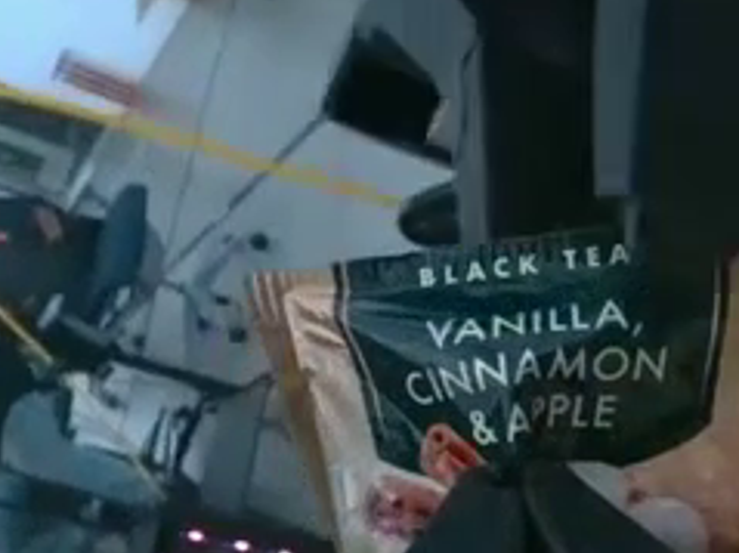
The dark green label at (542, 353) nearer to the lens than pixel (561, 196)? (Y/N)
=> Y
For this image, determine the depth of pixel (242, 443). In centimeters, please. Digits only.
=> 318.2
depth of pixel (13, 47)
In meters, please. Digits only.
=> 5.761
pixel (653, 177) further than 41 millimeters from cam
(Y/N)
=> Y
